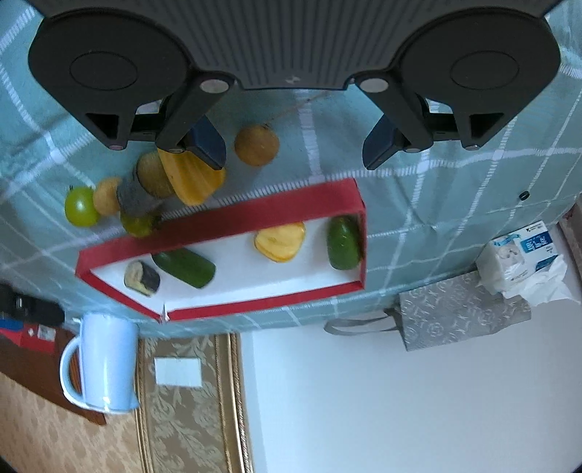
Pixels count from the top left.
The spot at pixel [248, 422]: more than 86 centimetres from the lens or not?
no

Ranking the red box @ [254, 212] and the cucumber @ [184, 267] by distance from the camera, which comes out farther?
Looks like the cucumber.

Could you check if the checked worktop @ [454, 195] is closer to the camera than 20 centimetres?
no

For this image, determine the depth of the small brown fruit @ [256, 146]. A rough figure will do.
It's about 15 centimetres away.

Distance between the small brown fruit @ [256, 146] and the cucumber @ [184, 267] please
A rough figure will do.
approx 17 centimetres

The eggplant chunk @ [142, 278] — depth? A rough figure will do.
Approximately 27 centimetres.

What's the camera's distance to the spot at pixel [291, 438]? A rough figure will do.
63 centimetres from the camera.

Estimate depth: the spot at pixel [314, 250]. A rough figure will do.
Depth: 30 centimetres.

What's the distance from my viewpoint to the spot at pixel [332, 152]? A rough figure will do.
Maybe 19 centimetres.

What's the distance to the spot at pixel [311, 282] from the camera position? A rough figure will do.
It's about 37 centimetres away.

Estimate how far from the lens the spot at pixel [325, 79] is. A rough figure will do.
Looks like 6 centimetres.

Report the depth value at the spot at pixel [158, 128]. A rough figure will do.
The depth is 9 centimetres.

